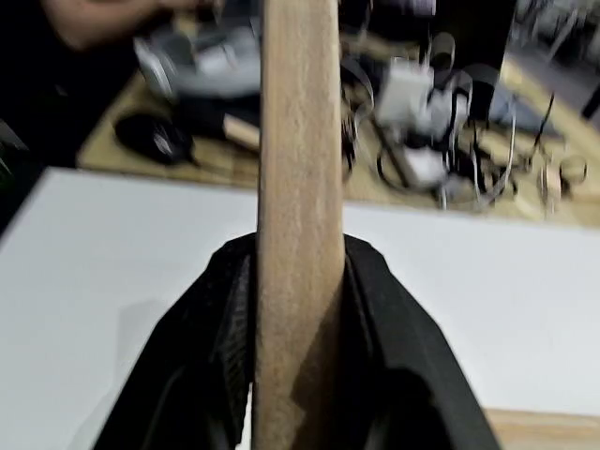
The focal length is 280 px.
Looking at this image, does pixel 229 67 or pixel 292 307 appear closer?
pixel 292 307

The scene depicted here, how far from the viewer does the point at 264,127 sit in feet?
0.279

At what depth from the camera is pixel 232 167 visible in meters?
0.357

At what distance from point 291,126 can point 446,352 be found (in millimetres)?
69

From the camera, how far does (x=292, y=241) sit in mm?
72

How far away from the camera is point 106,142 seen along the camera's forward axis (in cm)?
34.6

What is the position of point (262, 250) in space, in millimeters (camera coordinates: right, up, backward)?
(-9, -5, -72)

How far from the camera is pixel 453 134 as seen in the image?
1.373 feet

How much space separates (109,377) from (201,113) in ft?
0.987

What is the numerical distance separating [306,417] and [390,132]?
45.6cm

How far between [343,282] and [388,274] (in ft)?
0.036

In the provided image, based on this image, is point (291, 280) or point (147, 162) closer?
point (291, 280)

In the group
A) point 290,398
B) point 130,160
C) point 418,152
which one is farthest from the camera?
point 418,152

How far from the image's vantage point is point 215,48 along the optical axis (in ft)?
1.227

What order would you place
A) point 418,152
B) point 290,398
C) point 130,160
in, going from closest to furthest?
1. point 290,398
2. point 130,160
3. point 418,152

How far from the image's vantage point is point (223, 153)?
14.60 inches

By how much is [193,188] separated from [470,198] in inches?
14.32

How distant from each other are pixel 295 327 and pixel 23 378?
23.5 centimetres

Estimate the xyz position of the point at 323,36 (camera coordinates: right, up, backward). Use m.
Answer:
(0.008, 0.064, -0.093)

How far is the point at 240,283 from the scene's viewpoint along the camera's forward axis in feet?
0.215

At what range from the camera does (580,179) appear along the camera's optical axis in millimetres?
484

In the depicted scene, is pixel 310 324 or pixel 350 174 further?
pixel 350 174

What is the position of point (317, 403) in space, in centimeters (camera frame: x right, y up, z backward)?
(0.4, -3.9, -6.5)
